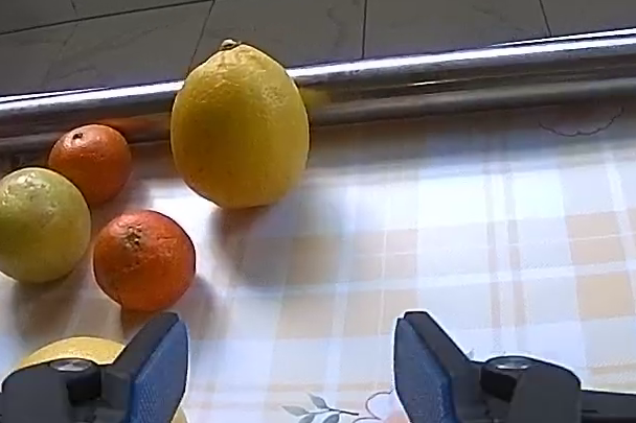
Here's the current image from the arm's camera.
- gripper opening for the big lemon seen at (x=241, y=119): 2.3 inches
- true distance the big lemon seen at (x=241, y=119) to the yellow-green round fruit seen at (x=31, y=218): 3.6 inches
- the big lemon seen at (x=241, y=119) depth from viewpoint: 11.5 inches
